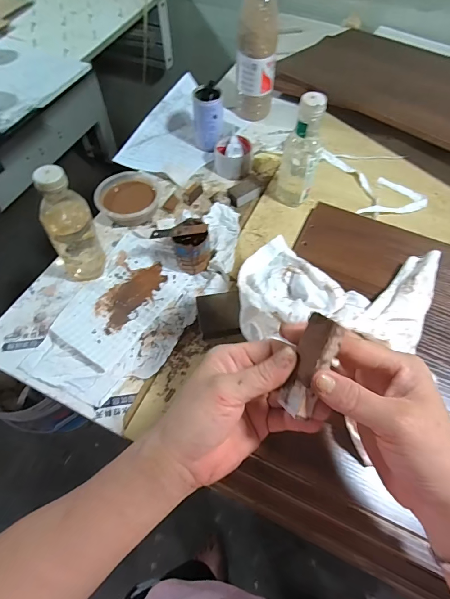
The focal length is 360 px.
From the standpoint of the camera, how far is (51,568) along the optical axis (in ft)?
0.856

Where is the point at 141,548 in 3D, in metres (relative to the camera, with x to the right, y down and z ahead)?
(-0.267, 0.798, 1.125)

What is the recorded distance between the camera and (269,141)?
86.4 cm

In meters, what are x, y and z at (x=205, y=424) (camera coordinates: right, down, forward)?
(-0.013, 0.084, 0.236)

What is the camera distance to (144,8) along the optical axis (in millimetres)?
1173

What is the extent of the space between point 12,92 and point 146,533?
109.2 cm

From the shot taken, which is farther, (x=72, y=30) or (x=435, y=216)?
(x=72, y=30)

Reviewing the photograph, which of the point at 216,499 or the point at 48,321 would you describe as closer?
the point at 48,321

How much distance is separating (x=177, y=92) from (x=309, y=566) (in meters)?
1.448

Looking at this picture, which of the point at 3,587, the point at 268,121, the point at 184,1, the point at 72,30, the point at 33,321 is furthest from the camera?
the point at 184,1

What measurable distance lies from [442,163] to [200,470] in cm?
86.5

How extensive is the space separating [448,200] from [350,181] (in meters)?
0.200

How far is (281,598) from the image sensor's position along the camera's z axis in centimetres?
108.9

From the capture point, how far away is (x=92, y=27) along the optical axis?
45.39 inches

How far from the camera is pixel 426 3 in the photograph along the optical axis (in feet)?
3.444

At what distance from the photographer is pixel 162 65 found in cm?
147.0

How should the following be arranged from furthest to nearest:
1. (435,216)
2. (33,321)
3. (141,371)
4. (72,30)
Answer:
(72,30)
(435,216)
(33,321)
(141,371)

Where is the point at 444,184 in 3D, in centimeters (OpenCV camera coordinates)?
(46.1, -24.2, 75.0)

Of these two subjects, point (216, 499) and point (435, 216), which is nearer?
point (435, 216)

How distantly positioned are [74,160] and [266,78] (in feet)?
4.812

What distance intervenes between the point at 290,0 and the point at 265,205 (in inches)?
32.78

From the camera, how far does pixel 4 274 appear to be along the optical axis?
1.698m

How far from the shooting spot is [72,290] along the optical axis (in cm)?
64.1
